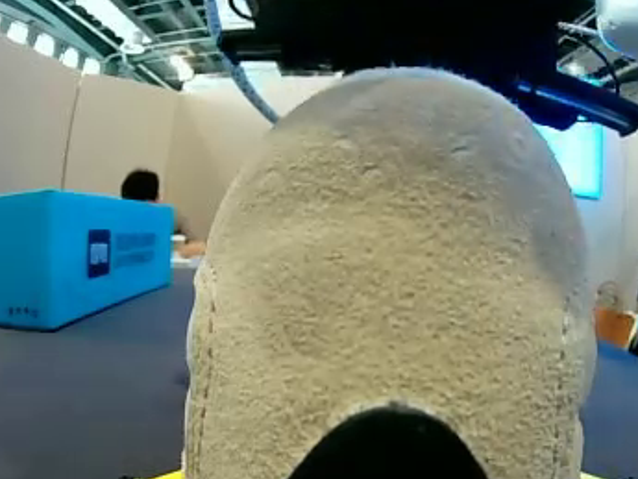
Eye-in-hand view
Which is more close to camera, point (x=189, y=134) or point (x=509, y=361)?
point (x=509, y=361)

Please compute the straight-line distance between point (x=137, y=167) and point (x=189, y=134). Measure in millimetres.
406 mm

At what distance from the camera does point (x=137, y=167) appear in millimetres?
2403 mm

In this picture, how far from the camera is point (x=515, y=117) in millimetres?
56 mm

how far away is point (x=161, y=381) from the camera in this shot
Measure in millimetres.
238 mm

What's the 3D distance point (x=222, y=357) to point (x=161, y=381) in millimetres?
219 mm

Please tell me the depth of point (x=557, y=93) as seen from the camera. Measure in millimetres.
95 mm

